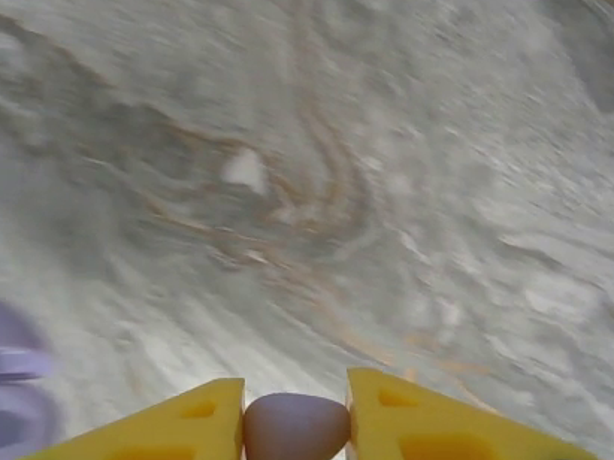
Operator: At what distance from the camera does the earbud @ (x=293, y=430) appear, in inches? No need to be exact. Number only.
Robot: 3
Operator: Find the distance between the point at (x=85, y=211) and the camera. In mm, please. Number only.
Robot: 290
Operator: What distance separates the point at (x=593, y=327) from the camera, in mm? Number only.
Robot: 203
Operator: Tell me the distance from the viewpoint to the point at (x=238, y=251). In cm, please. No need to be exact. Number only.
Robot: 26
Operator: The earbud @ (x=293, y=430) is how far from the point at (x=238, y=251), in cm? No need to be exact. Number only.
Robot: 18
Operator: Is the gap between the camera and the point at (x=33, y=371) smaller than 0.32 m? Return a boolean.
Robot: true
